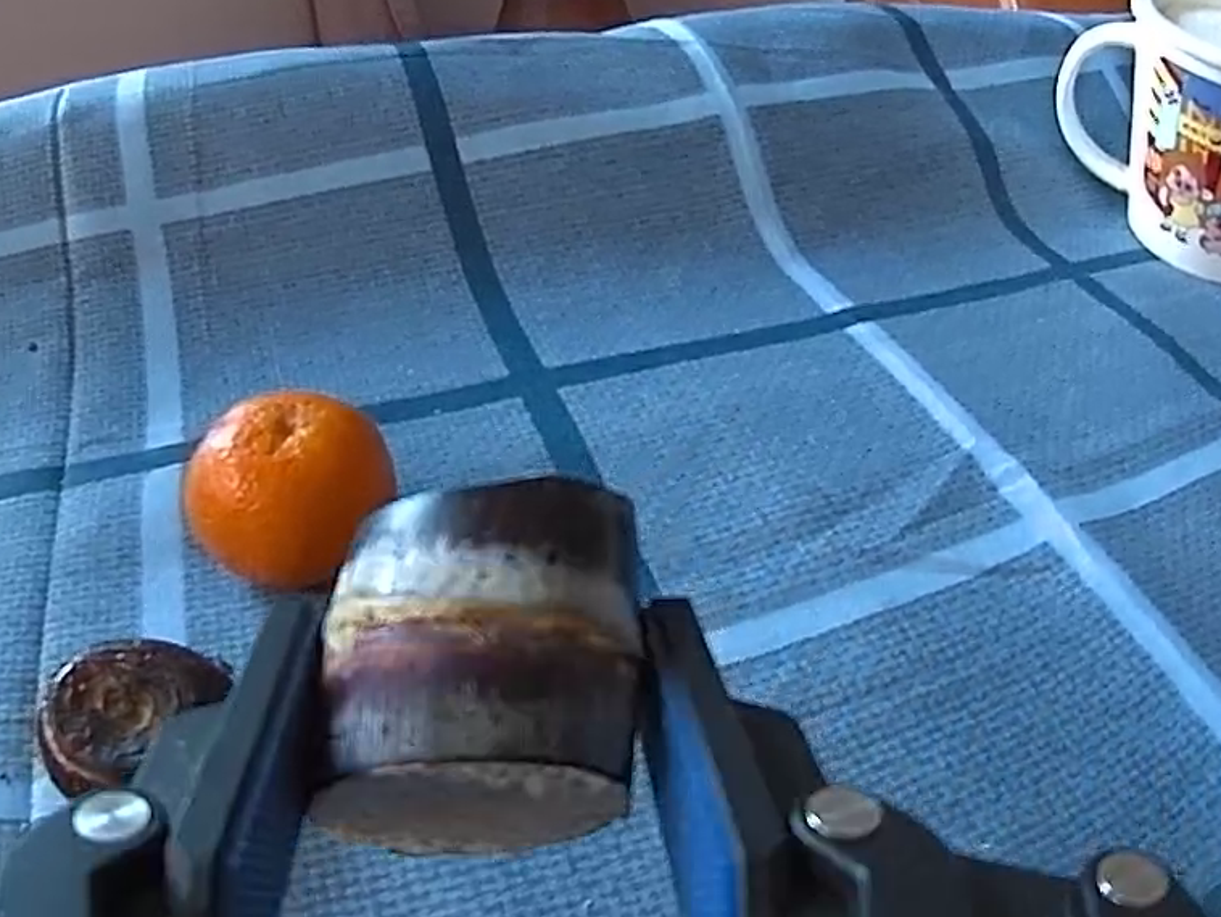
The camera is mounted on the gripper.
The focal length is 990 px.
[request] To spot the tangerine at pixel 290,484 near the beginning of an edge-to-edge sweep of the photo, should the sweep begin at the left or right edge?
[reply] left
[request] Going straight to the tangerine at pixel 290,484 from the dark sugarcane chunk at pixel 480,661, does the wrist move toward the image's right or left side?
[reply] left
